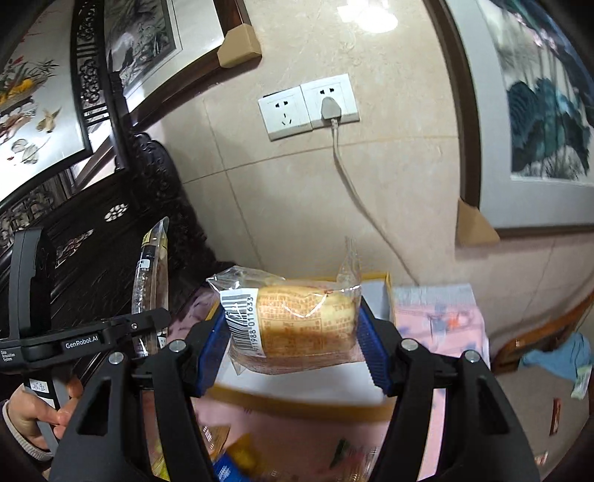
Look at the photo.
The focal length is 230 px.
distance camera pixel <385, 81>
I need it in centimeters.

approx. 28 cm

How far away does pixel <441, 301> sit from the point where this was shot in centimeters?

approx. 41 cm

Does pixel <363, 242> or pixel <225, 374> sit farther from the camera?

pixel <363, 242>

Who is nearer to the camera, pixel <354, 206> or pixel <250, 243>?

pixel <354, 206>

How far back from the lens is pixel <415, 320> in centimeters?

approx. 39 cm

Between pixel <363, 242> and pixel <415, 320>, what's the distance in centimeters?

approx. 20 cm

